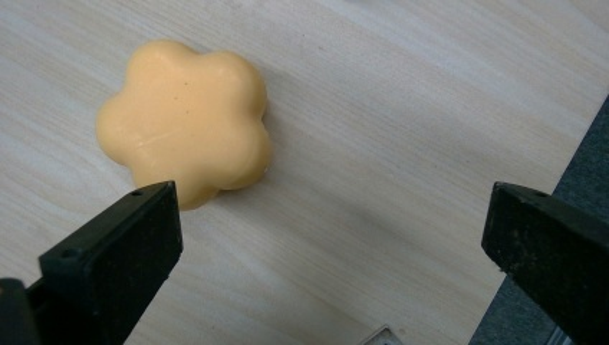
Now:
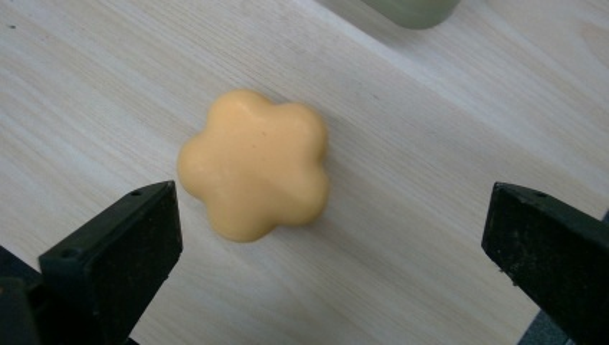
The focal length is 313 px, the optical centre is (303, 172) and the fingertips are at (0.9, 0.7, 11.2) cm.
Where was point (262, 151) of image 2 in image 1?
[186, 103]
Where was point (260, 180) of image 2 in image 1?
[185, 135]
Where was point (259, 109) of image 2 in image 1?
[180, 59]
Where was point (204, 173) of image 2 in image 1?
[123, 132]
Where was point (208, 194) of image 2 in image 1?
[131, 157]
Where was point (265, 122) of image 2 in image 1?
[186, 72]
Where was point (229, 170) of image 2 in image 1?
[149, 127]
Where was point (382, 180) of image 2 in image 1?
[334, 137]
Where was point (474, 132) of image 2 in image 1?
[430, 79]
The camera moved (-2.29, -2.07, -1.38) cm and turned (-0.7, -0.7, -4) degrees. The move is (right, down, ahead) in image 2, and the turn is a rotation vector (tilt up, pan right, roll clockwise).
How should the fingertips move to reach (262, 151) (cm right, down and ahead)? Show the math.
In image 1: (186, 103)
Lens distortion: small
Without the rotation = (186, 103) rotated by (0.7, 0.7, 4) degrees = (195, 91)
Shift in x = 195 − 262 = -67 px
Pixels from centre = 195 − 303 = -108 px
Depth = (focal length × move right − pixels from centre × move ahead) / shift = (313 × (-2.29) − (-108) × (-1.38)) / (-67) = (-716.77 − 149.04) / (-67) = -865.81 / (-67) = 12.9 cm
Right of the camera = (x − centre x) × depth / focal length = (262 − 303) × 12.9 / 313 = -1.7 cm
Down from the camera = (y − centre y) × depth / focal length = (151 − 172) × 12.9 / 313 = -0.9 cm
Offset = (right, down, depth) − fingertips = (-1.7, -0.9, 12.9) − (0.9, 0.7, 11.2) = (-2.6, -1.6, 1.7) cm
Would closing now pinch that exact spot? no
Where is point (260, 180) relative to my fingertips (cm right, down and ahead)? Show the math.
In image 1: (185, 135)
Lens distortion: small
Without the rotation = (185, 135) rotated by (0.7, 0.7, 4) degrees = (192, 123)
Shift in x = 192 − 260 = -68 px
Pixels from centre = 192 − 303 = -111 px
Depth = (focal length × move right − pixels from centre × move ahead) / shift = (313 × (-2.29) − (-111) × (-1.38)) / (-68) = (-716.77 − 153.18) / (-68) = -869.95 / (-68) = 12.8 cm
Right of the camera = (x − centre x) × depth / focal length = (260 − 303) × 12.8 / 313 = -1.8 cm
Down from the camera = (y − centre y) × depth / focal length = (180 − 172) × 12.8 / 313 = 0.3 cm
Offset = (right, down, depth) − fingertips = (-1.8, 0.3, 12.8) − (0.9, 0.7, 11.2) = (-2.7, -0.4, 1.6) cm
Would closing now pinch that exact spot? no
